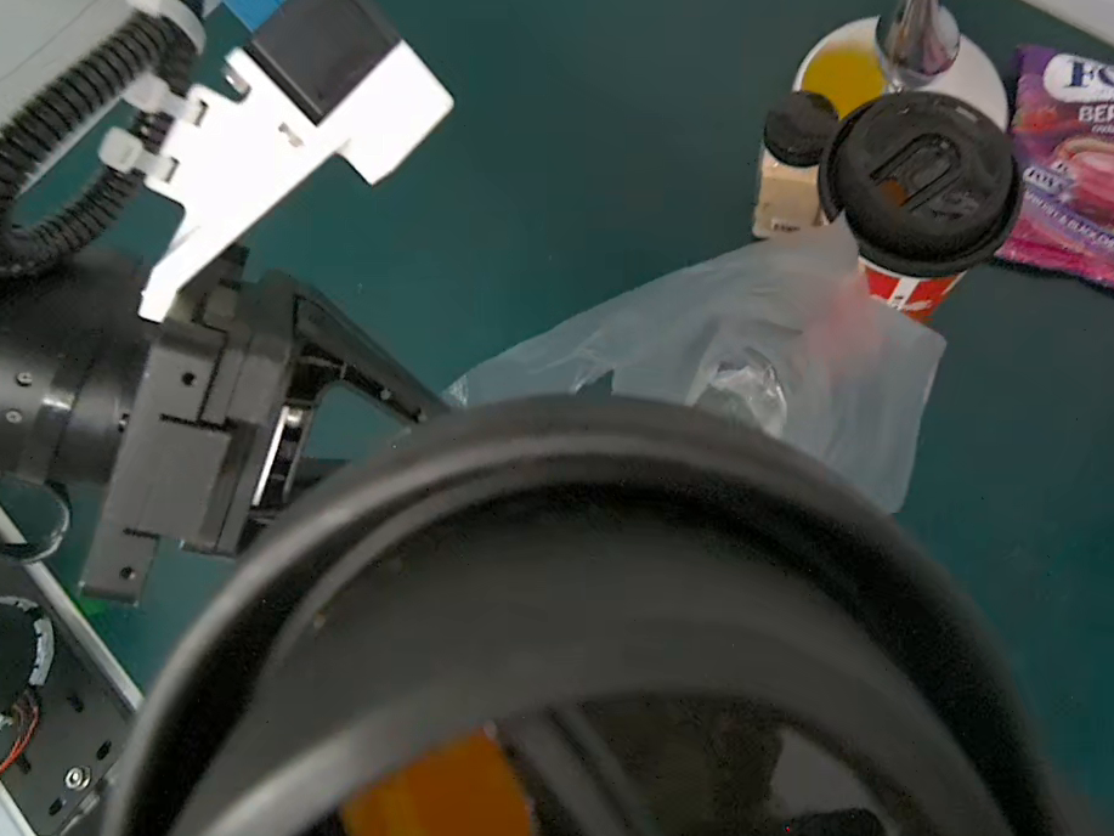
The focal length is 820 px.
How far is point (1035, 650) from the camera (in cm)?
45.6
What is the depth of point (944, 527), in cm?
48.5
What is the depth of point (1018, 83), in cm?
57.1
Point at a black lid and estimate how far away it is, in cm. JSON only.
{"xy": [923, 184], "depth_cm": 37.0}
